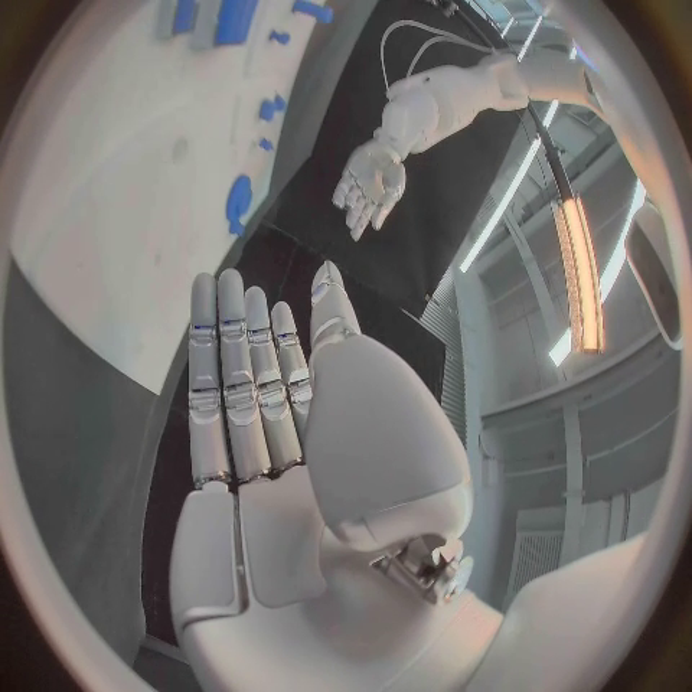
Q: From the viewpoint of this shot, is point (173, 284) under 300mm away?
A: Yes
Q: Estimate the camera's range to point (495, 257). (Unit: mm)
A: 2090mm
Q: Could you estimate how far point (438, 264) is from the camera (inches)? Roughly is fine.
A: 42in
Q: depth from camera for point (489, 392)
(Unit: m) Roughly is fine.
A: 1.78m
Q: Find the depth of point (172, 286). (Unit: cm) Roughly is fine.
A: 17cm
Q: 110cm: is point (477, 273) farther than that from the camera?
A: Yes
